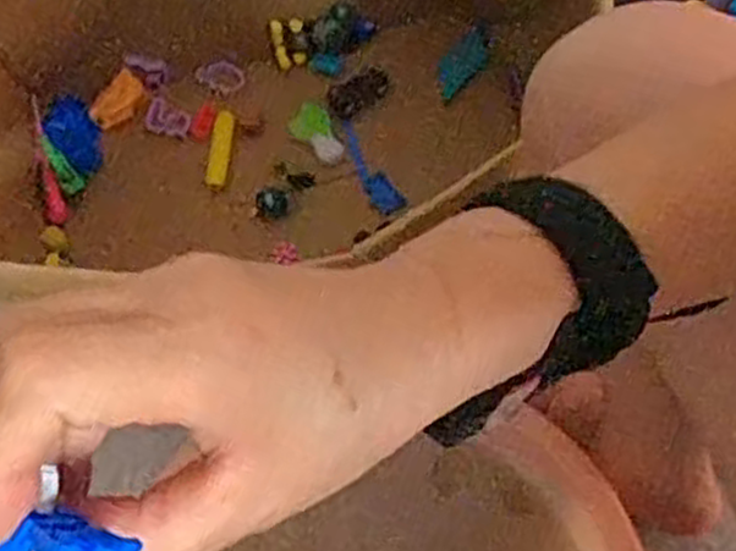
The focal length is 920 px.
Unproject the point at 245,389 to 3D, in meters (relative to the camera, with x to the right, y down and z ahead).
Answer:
(-0.027, 0.025, 0.209)

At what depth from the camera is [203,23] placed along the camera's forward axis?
0.933 m

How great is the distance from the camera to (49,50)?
34.62 inches

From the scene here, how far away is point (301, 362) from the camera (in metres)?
0.218

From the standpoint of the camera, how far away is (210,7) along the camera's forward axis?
3.010 ft

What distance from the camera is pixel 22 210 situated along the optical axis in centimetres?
86.1

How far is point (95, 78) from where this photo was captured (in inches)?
35.97

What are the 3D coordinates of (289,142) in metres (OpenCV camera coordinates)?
(-0.081, -0.138, 0.930)

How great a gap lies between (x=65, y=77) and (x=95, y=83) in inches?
1.24

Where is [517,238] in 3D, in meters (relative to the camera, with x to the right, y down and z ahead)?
(0.044, -0.011, 0.271)

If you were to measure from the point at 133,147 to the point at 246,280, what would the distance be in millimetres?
760

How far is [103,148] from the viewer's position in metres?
0.932

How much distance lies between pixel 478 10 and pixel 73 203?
17.68 inches

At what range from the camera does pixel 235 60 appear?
97.8 cm

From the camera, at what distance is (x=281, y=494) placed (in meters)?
0.226
